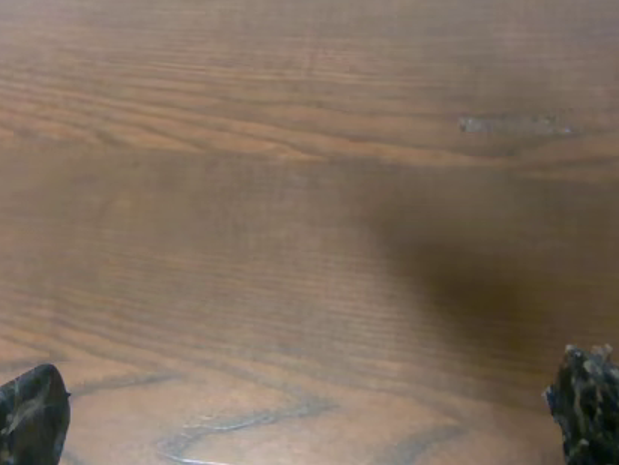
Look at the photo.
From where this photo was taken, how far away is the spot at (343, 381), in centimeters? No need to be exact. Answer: About 32 centimeters from the camera.
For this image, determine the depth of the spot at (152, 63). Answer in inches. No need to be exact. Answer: 18 inches, roughly.
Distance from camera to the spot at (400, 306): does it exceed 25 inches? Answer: No
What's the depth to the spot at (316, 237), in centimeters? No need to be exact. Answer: Depth: 36 centimeters.
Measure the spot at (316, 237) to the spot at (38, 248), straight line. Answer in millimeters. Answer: Somewhere around 224 millimeters.
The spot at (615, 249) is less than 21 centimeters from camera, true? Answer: No
